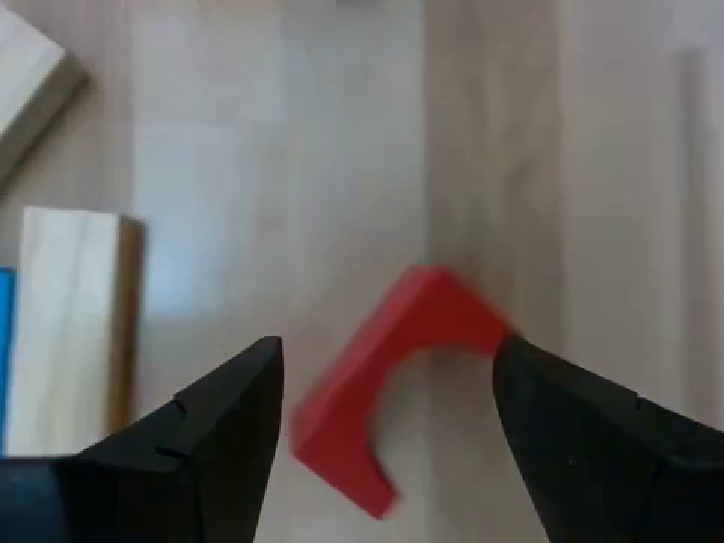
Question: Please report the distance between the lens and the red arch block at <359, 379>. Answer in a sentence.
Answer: The red arch block at <359, 379> appears at a camera distance of 131 millimetres.

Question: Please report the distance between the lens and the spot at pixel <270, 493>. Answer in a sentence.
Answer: The spot at pixel <270, 493> appears at a camera distance of 147 millimetres.

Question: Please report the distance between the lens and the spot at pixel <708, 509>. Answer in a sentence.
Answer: The spot at pixel <708, 509> appears at a camera distance of 52 millimetres.

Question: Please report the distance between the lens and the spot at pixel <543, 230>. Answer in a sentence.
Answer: The spot at pixel <543, 230> appears at a camera distance of 166 millimetres.

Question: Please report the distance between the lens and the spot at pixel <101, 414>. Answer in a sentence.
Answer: The spot at pixel <101, 414> appears at a camera distance of 127 millimetres.

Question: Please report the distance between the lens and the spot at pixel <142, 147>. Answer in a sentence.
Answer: The spot at pixel <142, 147> appears at a camera distance of 143 millimetres.

